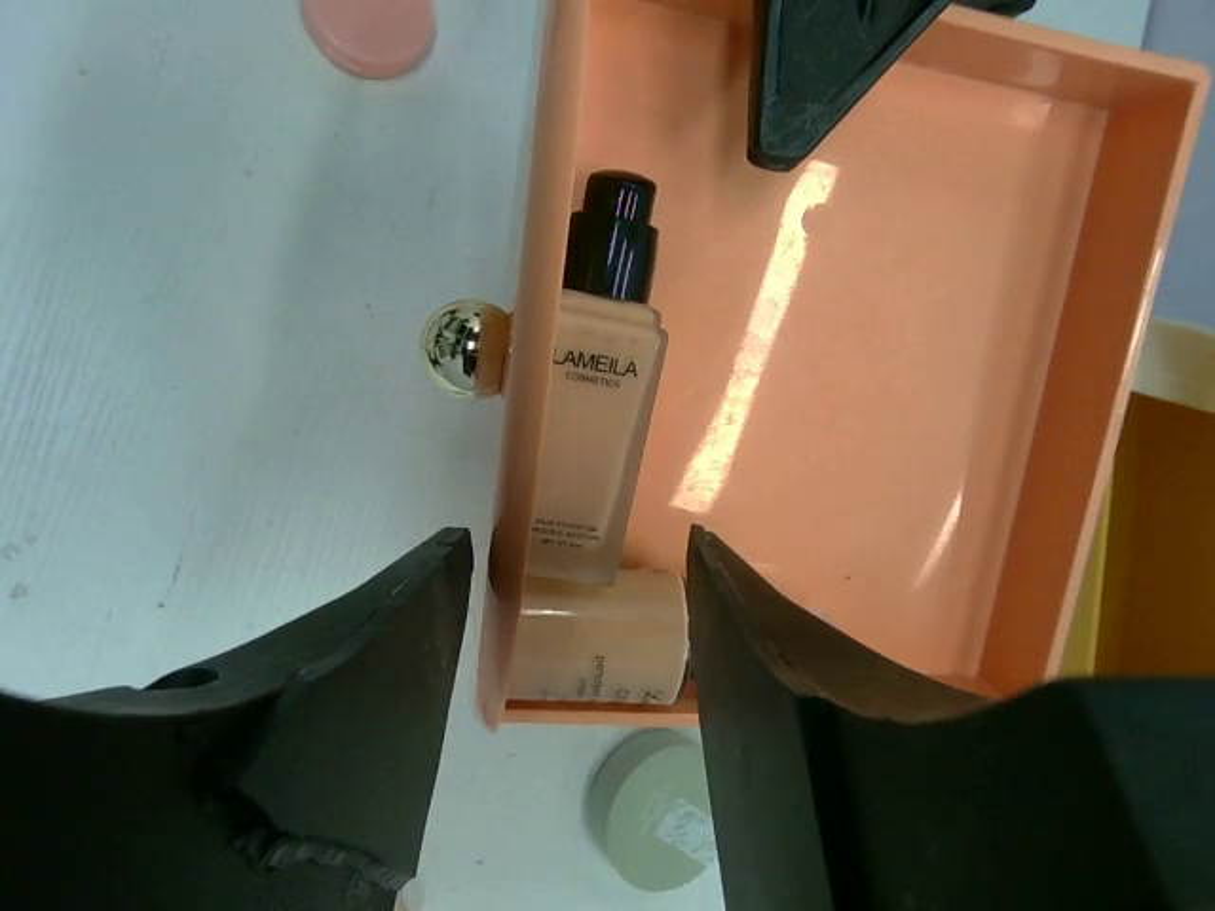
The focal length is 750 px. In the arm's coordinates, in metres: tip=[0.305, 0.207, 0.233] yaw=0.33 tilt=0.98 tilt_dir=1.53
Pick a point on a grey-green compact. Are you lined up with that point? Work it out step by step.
Grey-green compact: pixel (655, 836)
Going straight down, the gripper lands at: (534, 540)
Offset right in the image ~ 0.138 m
Offset up in the image ~ -0.172 m
Image right, in the arm's axes = (cos(yaw), sin(yaw)) = (cos(0.33), sin(0.33)) = (0.946, 0.324)
Image up, in the arm's axes = (-sin(yaw), cos(yaw)) = (-0.324, 0.946)
Move = offset right * image right + offset up * image up = 0.138 * (0.946, 0.324) + (-0.172) * (-0.324, 0.946) = (0.186, -0.118) m
Target = tip + move = (0.305, 0.207) + (0.186, -0.118) = (0.491, 0.089) m
Distance to move = sqrt(0.186**2 + (-0.118)**2) = 0.220 m
Lined up (within 0.02 m)? 0.220 >= 0.02, so no
